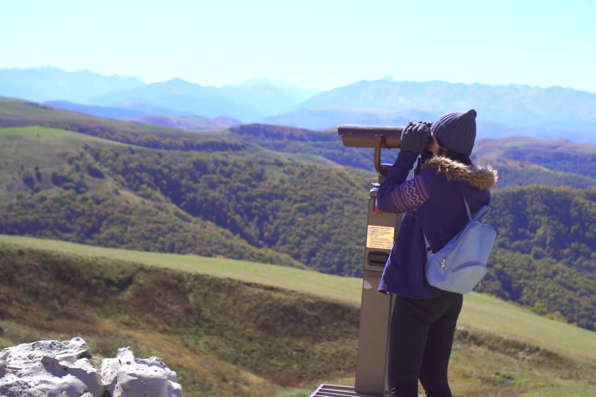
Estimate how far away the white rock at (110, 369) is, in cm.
362.3
